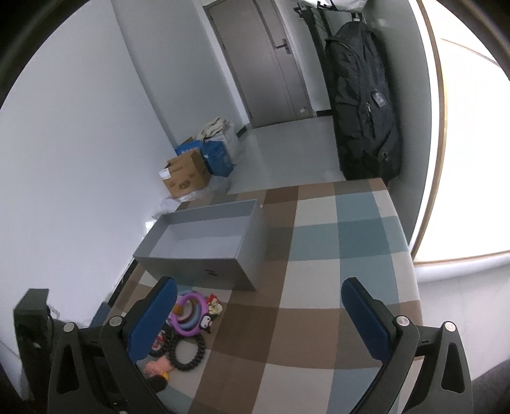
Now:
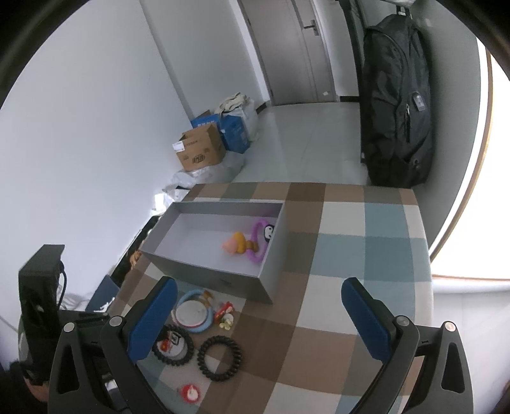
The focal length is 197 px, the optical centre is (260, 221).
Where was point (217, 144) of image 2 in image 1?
[201, 169]
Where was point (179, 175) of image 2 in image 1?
[167, 202]
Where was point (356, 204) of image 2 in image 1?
[328, 197]
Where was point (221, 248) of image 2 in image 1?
[208, 251]
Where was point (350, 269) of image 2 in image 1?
[326, 251]
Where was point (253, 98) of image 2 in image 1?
[233, 122]
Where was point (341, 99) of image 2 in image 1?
[318, 114]
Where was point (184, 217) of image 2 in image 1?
[173, 227]
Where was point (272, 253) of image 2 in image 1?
[249, 239]
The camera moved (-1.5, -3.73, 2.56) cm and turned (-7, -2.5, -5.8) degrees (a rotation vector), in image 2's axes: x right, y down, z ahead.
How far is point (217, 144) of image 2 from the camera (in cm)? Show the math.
Match in image 1: (201, 169)
Lens distortion: too large to triangulate
Depth ≈ 112.2 cm
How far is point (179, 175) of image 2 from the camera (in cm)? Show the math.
Match in image 1: (167, 202)
Lens distortion: too large to triangulate
Depth ≈ 117.0 cm
